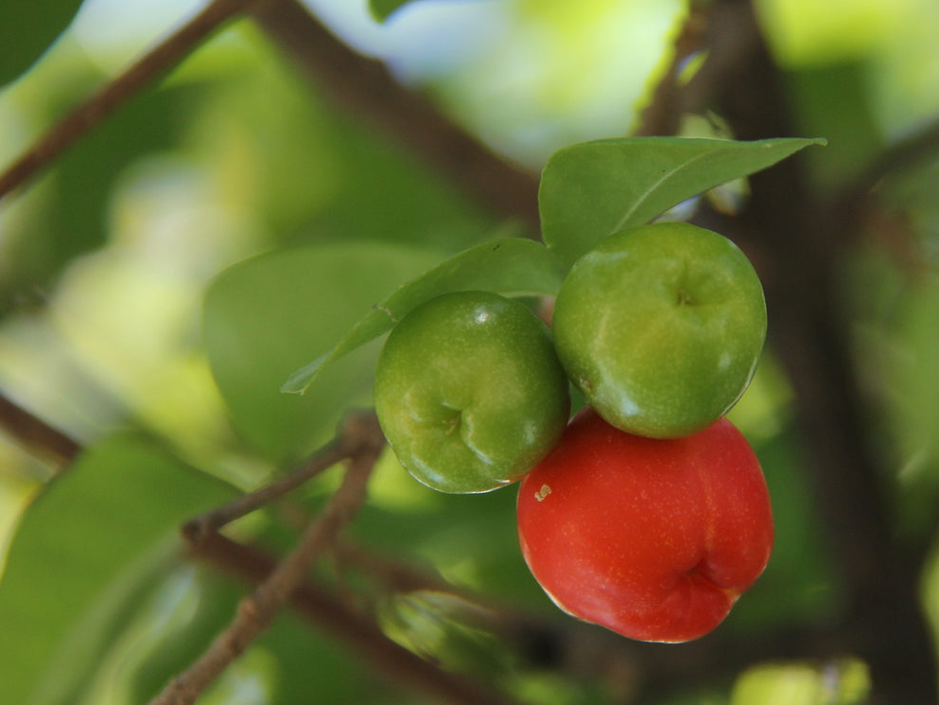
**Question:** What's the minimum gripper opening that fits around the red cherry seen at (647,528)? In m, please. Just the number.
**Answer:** 0.022

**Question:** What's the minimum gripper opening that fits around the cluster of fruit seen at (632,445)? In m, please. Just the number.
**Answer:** 0.033

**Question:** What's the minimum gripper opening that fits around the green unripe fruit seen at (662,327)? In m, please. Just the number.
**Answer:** 0.018

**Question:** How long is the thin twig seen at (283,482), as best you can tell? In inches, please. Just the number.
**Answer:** 0.8

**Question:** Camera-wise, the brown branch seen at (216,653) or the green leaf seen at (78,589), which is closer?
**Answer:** brown branch

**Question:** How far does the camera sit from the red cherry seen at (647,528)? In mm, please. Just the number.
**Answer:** 156

